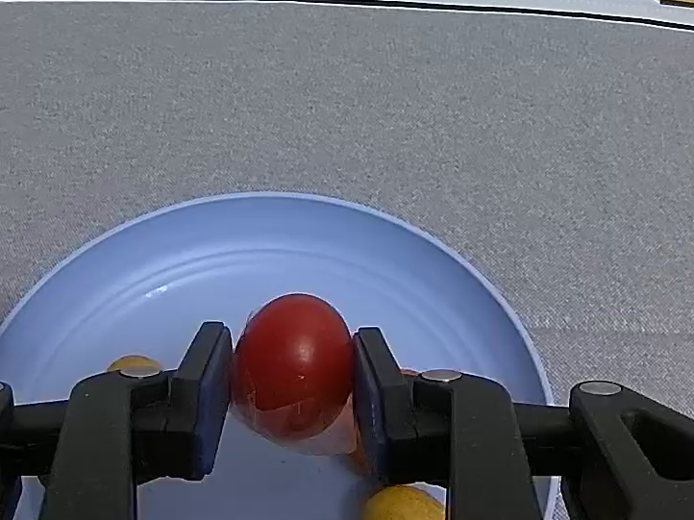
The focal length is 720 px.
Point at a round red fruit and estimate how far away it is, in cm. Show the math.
Pixel: (290, 378)
Endpoints: (292, 294), (292, 441)
Size in the image = 441 − 294 = 147 px
Real size ≈ 2.9 cm
Distance from the camera = focal length × real size ÷ size in the image = 720 × 2.9 ÷ 147 = 14.2 cm
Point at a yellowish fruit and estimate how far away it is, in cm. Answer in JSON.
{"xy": [397, 512], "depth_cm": 19.6}
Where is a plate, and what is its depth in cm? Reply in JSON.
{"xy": [136, 291], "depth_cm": 27.6}
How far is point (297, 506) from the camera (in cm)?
22.0
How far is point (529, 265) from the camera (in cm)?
28.2
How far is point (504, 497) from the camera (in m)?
0.067
